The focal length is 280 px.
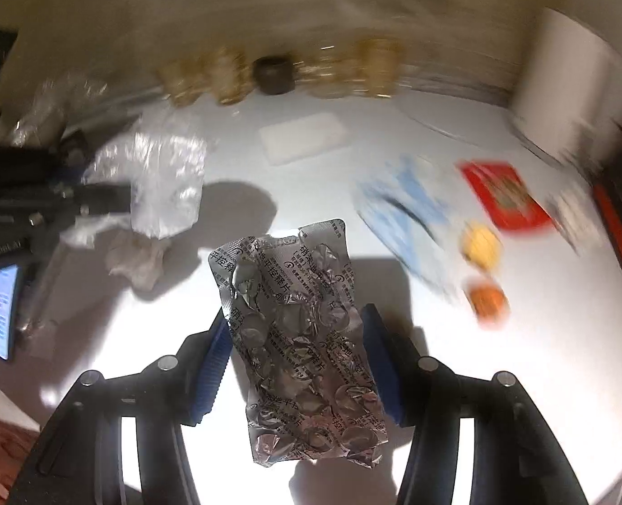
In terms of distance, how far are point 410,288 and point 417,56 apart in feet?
1.364

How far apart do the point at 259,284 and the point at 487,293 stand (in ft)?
0.613

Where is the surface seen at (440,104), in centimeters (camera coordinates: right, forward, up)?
(22.6, 39.2, 25.0)

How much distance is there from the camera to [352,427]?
0.333 ft

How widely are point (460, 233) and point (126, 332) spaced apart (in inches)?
13.19

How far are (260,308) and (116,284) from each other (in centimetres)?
21.1

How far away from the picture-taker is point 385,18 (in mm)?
320

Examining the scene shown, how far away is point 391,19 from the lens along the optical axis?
0.321 meters

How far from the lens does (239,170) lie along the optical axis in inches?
12.11

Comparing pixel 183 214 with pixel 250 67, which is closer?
pixel 183 214

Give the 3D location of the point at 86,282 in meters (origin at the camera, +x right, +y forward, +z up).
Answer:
(-0.245, 0.231, -0.037)

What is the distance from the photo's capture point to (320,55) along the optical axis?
1.154ft

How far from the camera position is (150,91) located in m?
0.429

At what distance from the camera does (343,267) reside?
12.4 centimetres

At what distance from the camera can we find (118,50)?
331 millimetres

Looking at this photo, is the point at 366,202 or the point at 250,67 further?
the point at 250,67

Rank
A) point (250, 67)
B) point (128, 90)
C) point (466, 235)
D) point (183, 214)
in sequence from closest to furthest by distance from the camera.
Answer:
1. point (183, 214)
2. point (466, 235)
3. point (250, 67)
4. point (128, 90)

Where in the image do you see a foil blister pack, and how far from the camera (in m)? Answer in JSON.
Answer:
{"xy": [298, 340], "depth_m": 0.113}
